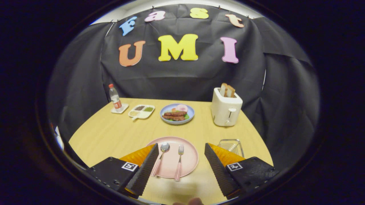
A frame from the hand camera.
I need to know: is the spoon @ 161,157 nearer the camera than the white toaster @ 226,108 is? Yep
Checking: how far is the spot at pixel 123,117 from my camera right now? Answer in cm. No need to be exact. 49 cm
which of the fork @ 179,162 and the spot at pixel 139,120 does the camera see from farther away The spot at pixel 139,120
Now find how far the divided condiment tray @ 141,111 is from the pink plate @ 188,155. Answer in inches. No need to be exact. 17 in
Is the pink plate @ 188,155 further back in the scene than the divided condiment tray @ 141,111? Nope
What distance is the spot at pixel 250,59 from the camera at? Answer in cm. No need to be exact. 59 cm
